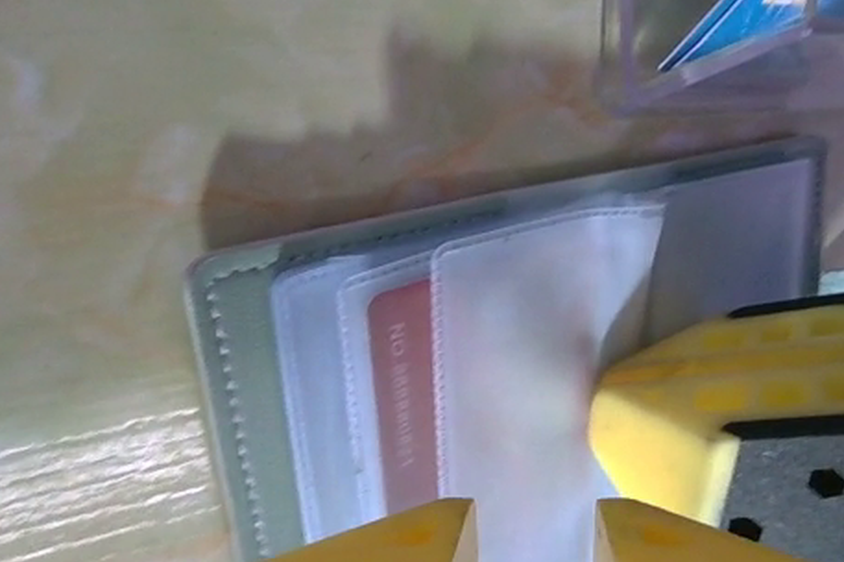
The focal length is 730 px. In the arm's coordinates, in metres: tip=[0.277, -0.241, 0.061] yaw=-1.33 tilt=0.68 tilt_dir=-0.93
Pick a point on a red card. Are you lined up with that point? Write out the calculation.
Red card: at (399, 398)
Spot straight below the gripper: (399, 384)
Error right in the image ≈ -0.001 m
Error up in the image ≈ -0.003 m
Image right, in the arm's axes = (cos(yaw), sin(yaw)) = (cos(-1.33), sin(-1.33)) = (0.238, -0.971)
Image up, in the arm's axes = (-sin(yaw), cos(yaw)) = (0.971, 0.238)
Move = error right × image right + error up × image up = -0.001 × (0.238, -0.971) + (-0.003) × (0.971, 0.238) = (-0.003, 0.000) m
Goal = tip + move = (0.277, -0.241) + (-0.003, 0.000) = (0.274, -0.241) m
Distance to move = √((-0.003)² + 0.000²) = 0.003 m
Lined up (within 0.02 m)? 0.003 < 0.02, so yes
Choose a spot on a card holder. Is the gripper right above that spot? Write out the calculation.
Card holder: at (239, 372)
Spot straight below the gripper: (399, 384)
Error right in the image ≈ -0.025 m
Error up in the image ≈ 0.006 m
Image right, in the arm's axes = (cos(yaw), sin(yaw)) = (cos(-1.33), sin(-1.33)) = (0.238, -0.971)
Image up, in the arm's axes = (-sin(yaw), cos(yaw)) = (0.971, 0.238)
Move = error right × image right + error up × image up = -0.025 × (0.238, -0.971) + 0.006 × (0.971, 0.238) = (0.000, 0.026) m
Goal = tip + move = (0.277, -0.241) + (0.000, 0.026) = (0.277, -0.215) m
Distance to move = √(0.000² + 0.026²) = 0.026 m
Lined up (within 0.02 m)? 0.026 ≥ 0.02, so no
